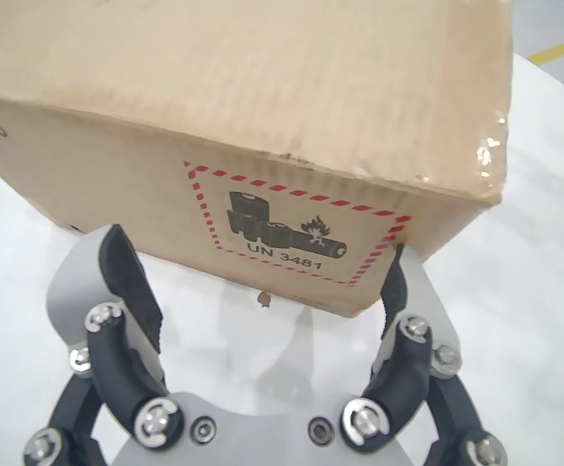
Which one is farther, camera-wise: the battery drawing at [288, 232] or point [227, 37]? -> the battery drawing at [288, 232]
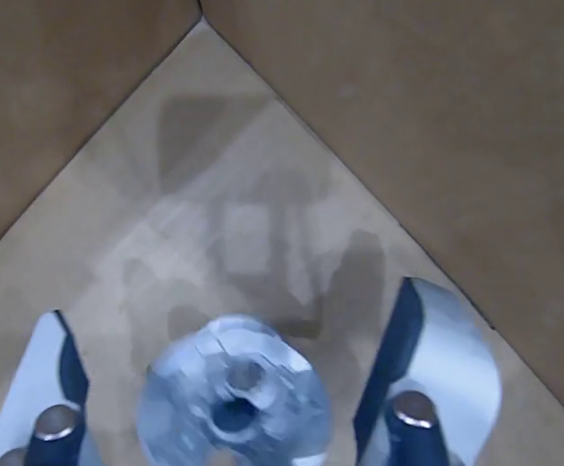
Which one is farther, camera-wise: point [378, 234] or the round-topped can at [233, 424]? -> point [378, 234]
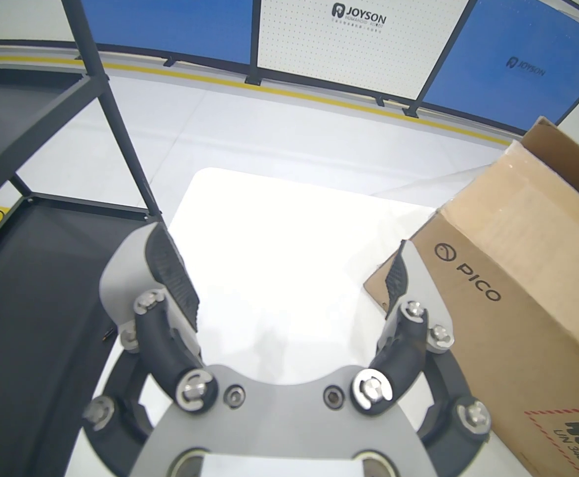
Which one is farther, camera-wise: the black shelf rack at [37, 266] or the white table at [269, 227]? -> the black shelf rack
